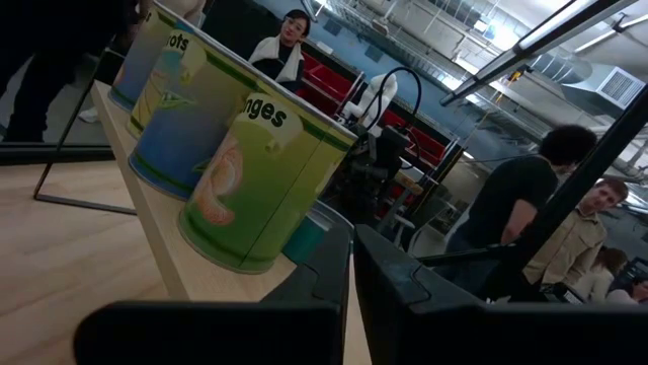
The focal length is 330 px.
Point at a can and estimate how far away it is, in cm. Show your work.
Pixel: (210, 85)
Endpoints: (142, 178), (221, 45)
Size in the image = sqrt((221 - 142)^2 + (178 - 45)^2) = 155 px
Physical size ≈ 9.2 cm
Depth = focal length * physical size / size in the image = 330 * 9.2 / 155 = 19.6 cm
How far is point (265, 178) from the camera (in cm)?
16.6
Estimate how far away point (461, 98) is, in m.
3.160
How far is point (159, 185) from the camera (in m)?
0.197
